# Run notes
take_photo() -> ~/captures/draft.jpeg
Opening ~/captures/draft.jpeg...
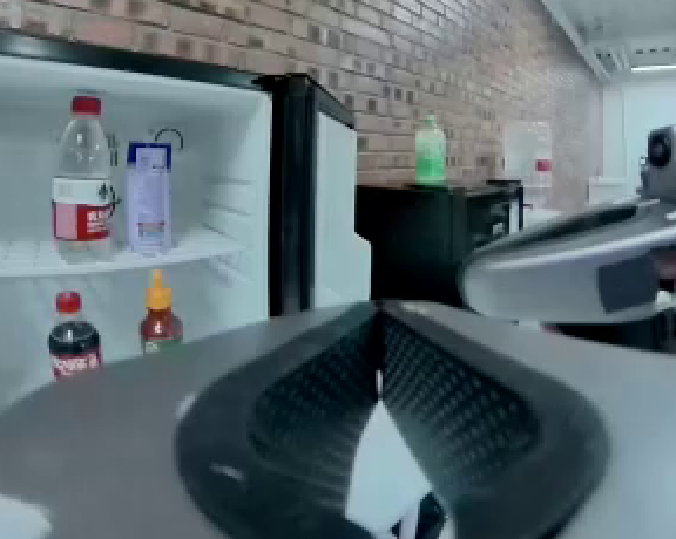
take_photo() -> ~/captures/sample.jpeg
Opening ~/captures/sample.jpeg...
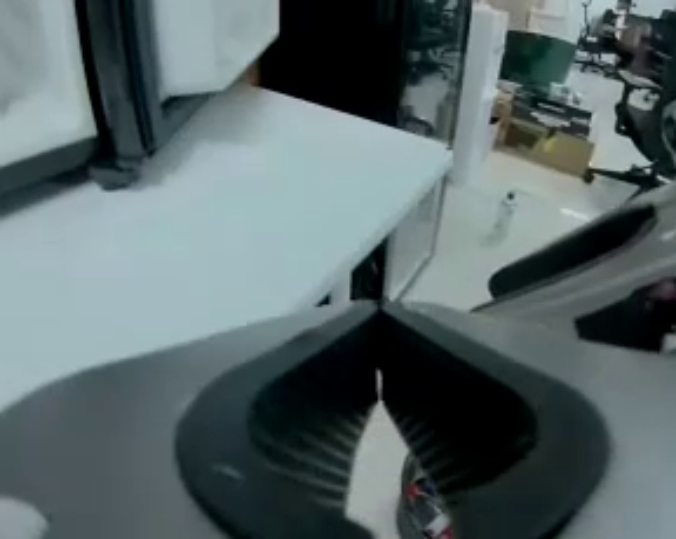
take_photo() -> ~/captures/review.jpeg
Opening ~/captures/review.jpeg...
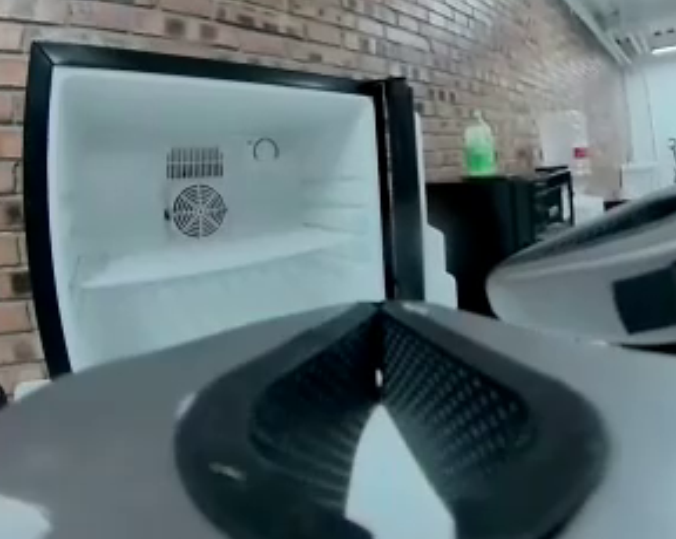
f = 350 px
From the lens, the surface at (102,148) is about 16.9 inches away.
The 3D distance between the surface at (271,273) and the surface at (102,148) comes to 13.2 inches.
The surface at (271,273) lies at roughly 25.1 inches from the camera.
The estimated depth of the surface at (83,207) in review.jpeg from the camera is 17.1 inches.
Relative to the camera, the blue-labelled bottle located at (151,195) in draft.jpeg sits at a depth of 15.3 inches.
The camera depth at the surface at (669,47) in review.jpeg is 120.5 inches.
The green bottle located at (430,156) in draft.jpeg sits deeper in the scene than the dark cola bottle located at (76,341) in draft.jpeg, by 25.2 inches.
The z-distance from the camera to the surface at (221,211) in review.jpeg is 21.7 inches.
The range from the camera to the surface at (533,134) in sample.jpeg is 69.4 inches.
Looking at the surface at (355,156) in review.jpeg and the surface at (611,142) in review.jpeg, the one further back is the surface at (611,142) in review.jpeg.
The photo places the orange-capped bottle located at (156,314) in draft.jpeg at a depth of 17.3 inches.
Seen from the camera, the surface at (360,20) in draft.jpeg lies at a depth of 35.3 inches.
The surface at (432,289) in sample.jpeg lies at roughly 47.6 inches from the camera.
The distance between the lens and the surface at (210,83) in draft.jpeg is 13.3 inches.
